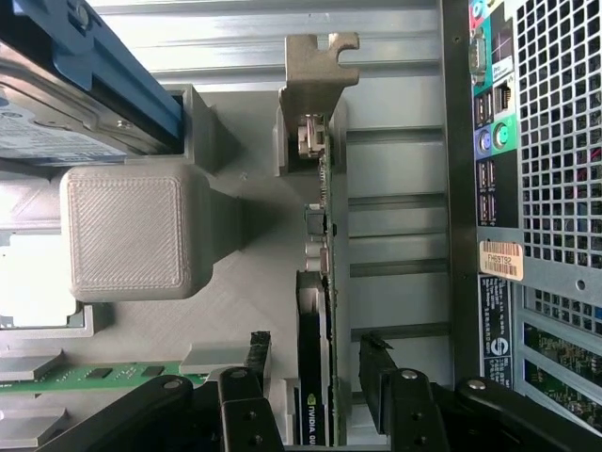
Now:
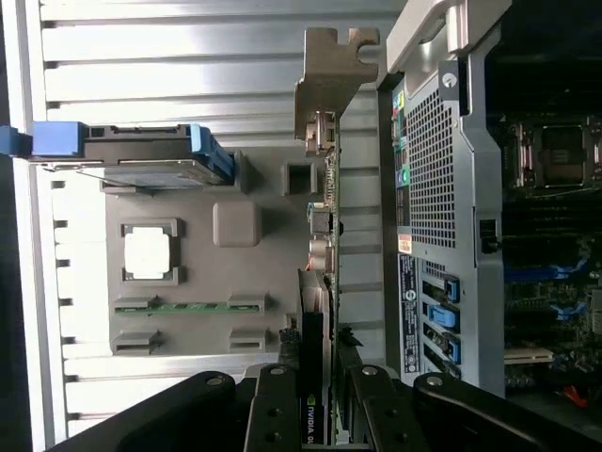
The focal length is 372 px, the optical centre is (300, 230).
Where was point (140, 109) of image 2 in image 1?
hidden
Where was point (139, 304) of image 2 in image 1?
[20, 375]
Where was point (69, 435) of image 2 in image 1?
out of view
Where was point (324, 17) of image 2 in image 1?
out of view
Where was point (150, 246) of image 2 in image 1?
[40, 267]
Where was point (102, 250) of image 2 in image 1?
out of view
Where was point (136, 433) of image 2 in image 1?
on the gripper
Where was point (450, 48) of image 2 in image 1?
out of view
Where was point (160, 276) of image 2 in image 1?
[61, 321]
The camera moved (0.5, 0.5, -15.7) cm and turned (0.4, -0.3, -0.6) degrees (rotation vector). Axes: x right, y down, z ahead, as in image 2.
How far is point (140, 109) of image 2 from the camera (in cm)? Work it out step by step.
Match in image 1: hidden, so can't triangulate
Depth by eye ≈ 37.3 cm
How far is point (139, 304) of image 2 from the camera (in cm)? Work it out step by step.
Match in image 1: (20, 375)
Lens distortion: small
Corrected for the turn = (20, 375) rotated by (-0.4, 0.3, 0.6) degrees = (21, 374)
Parallax in x = 21 − 139 = -118 px
Pixels from centre = 21 − 300 = -279 px
Depth = (focal length × move right − pixels from centre × move ahead) ÷ parallax = (372 × 0.5 − (-279) × (-15.7)) ÷ (-118) = (186 − 4380.3) ÷ (-118) = -4194.3 ÷ (-118) = 35.5 cm
